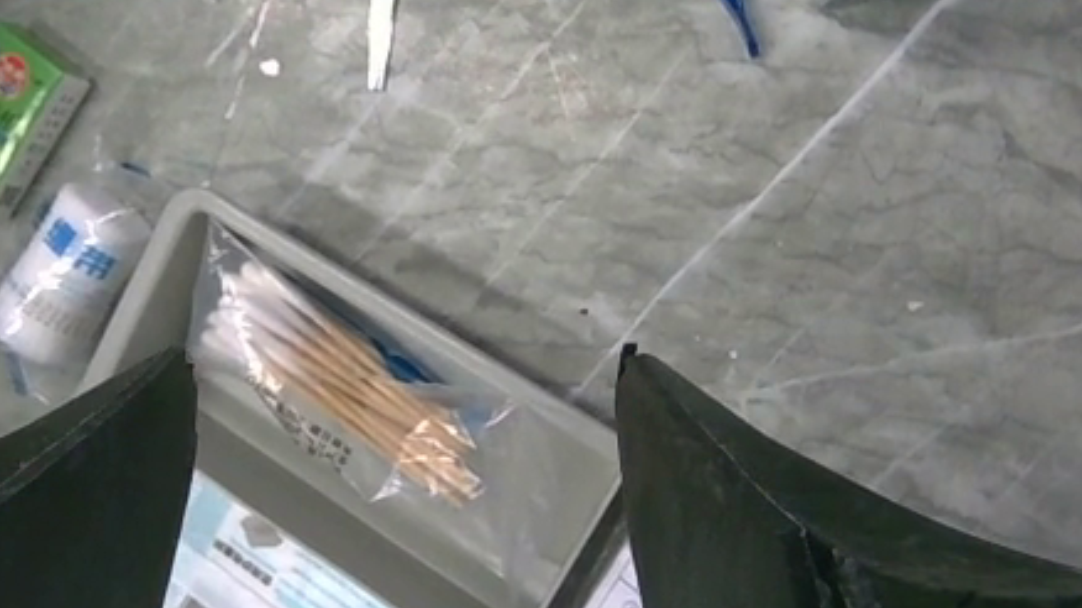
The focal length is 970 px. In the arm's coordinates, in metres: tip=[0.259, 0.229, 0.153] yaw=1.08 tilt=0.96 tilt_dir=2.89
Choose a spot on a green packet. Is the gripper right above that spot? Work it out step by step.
Green packet: pixel (16, 100)
Spot straight below the gripper: (581, 339)
Offset right in the image ~ -0.183 m
Offset up in the image ~ 0.077 m
Image right, in the arm's axes = (cos(yaw), sin(yaw)) = (cos(1.08), sin(1.08)) = (0.471, 0.882)
Image up, in the arm's axes = (-sin(yaw), cos(yaw)) = (-0.882, 0.471)
Move = offset right * image right + offset up * image up = -0.183 * (0.471, 0.882) + 0.077 * (-0.882, 0.471) = (-0.154, -0.125) m
New position = tip + move = (0.259, 0.229) + (-0.154, -0.125) = (0.105, 0.104) m
Length of the move = sqrt((-0.154)**2 + (-0.125)**2) = 0.198 m
Lined up (within 0.02 m)? 0.198 >= 0.02, so no
